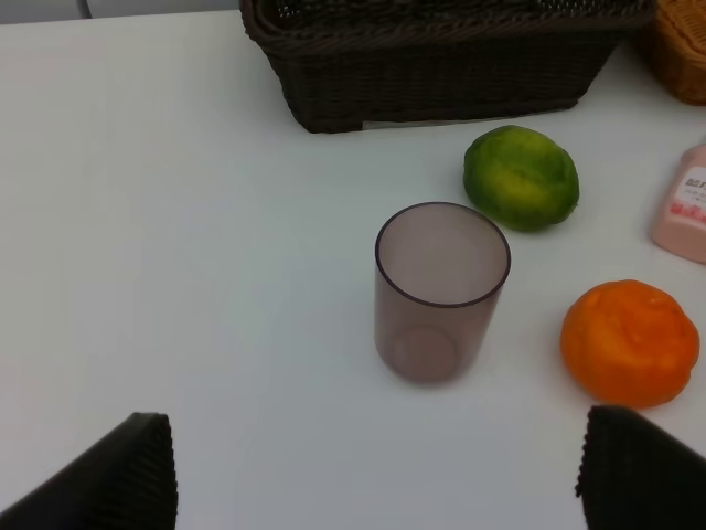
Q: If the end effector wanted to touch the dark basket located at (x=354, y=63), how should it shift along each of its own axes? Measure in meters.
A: Left by 0.004 metres, up by 0.025 metres, forward by 0.371 metres
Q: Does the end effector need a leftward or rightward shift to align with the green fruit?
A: Right
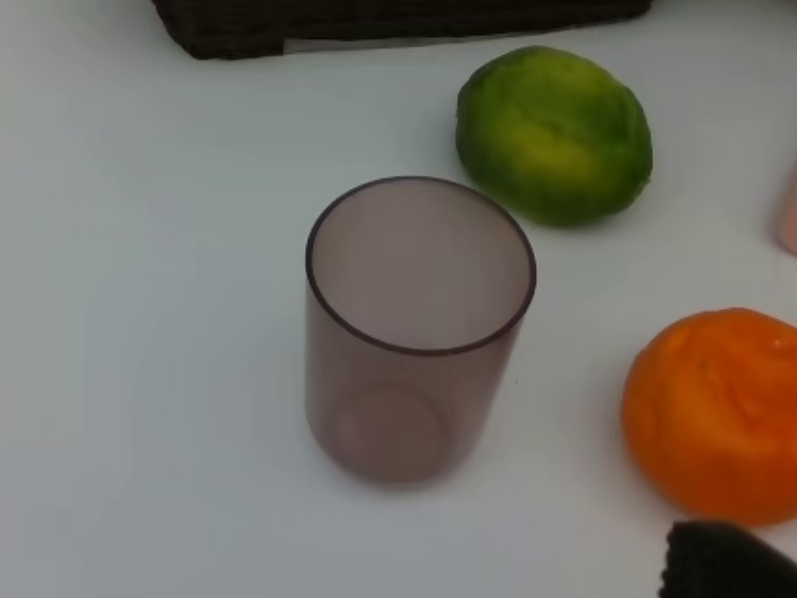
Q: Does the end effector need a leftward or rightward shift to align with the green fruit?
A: Right
